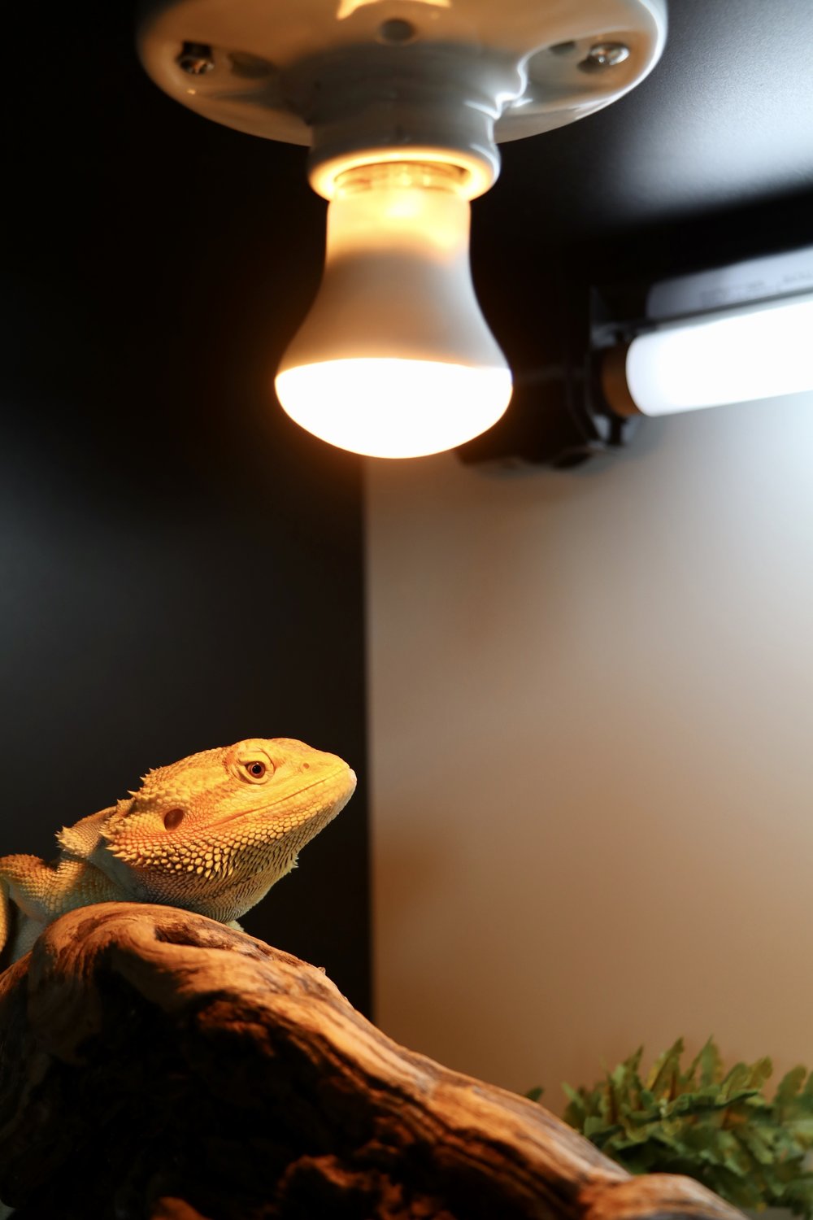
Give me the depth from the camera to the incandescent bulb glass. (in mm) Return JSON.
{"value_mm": 438}
